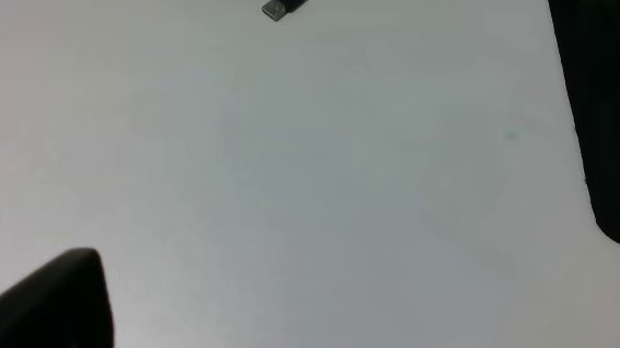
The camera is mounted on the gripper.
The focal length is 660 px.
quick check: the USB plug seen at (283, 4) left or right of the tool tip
Confirmed: left.
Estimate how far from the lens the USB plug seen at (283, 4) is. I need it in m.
Estimated at 0.456 m.
